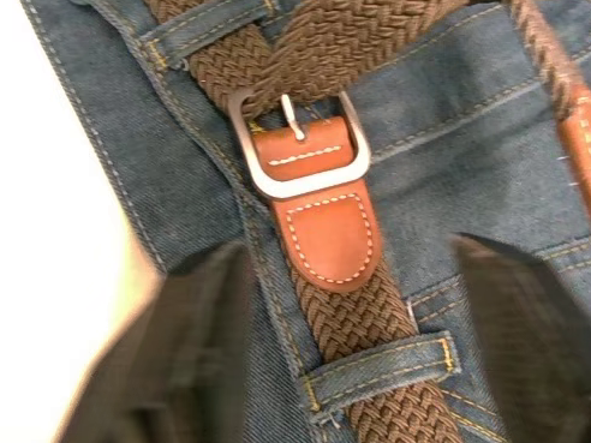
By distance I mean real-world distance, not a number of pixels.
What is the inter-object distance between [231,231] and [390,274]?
0.158 feet

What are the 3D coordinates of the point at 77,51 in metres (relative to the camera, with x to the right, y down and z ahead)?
(-0.067, -0.053, 0.148)

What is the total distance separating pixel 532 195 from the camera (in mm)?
147

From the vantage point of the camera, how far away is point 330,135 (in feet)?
0.453

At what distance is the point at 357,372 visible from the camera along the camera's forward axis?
0.402ft

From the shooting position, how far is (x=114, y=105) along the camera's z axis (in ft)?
0.473

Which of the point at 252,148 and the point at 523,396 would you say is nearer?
the point at 523,396

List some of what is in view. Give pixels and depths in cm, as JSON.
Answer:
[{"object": "buckle", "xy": [299, 148], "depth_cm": 13.6}]

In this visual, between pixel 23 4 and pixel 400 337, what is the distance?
153mm

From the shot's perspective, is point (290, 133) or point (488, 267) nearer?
point (488, 267)

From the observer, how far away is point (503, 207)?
0.147m

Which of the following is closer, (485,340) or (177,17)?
(485,340)

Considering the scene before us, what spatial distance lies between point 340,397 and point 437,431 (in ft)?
0.086

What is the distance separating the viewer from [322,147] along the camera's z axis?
13.7 cm

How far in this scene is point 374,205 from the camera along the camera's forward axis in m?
0.143

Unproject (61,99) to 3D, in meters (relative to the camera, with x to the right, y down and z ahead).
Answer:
(-0.072, -0.038, 0.147)

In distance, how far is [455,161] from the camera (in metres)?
0.148

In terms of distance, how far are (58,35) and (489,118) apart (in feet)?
0.457
